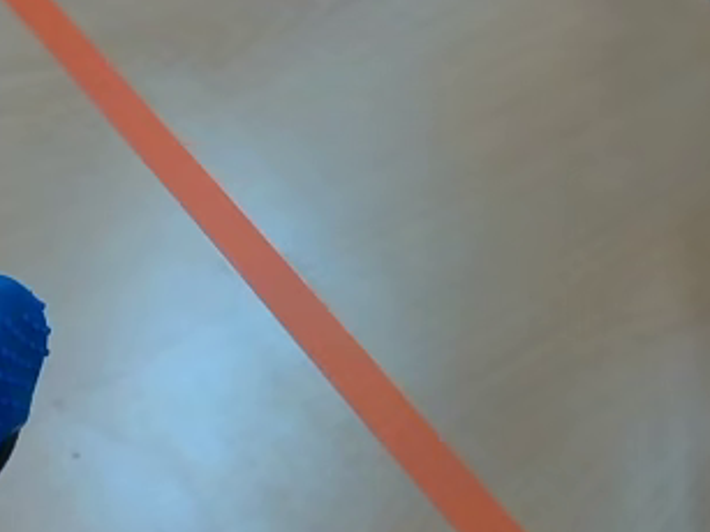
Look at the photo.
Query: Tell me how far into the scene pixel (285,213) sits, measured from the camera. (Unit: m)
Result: ~0.378 metres
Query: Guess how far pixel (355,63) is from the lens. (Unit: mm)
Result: ~438 millimetres
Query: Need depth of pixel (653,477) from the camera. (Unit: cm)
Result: ~33.5 centimetres
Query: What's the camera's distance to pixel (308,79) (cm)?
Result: ~42.6 centimetres
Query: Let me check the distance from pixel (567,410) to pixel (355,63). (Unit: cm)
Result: ~19.5 centimetres
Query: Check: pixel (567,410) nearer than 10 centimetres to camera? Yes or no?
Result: no
